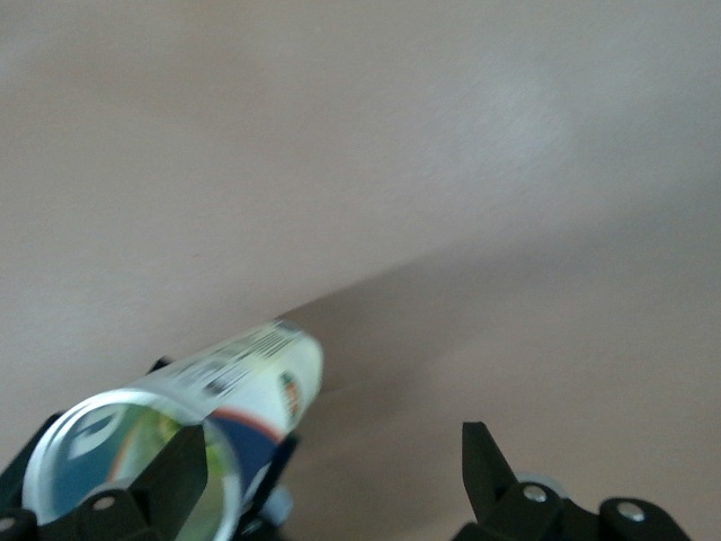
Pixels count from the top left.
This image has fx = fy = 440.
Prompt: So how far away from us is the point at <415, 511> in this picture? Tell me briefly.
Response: About 0.365 m.

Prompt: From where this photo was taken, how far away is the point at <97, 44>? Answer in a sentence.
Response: I'd estimate 0.334 m.

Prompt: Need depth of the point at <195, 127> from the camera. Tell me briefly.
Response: Around 0.339 m.

